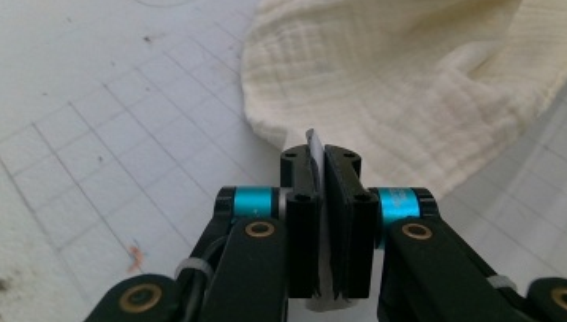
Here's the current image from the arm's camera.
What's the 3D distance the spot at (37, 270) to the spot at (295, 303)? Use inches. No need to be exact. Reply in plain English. ~4in
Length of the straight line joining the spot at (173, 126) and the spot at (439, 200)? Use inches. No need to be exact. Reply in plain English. Just about 5in.
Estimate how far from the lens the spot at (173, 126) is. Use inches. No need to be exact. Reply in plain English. The spot at (173, 126) sits about 7in away.
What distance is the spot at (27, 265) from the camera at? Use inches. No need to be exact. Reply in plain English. Its depth is about 5in.
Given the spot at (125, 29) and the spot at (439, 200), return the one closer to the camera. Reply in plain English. Should be the spot at (439, 200).
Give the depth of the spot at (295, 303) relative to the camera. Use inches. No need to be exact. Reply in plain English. The spot at (295, 303) sits about 5in away.
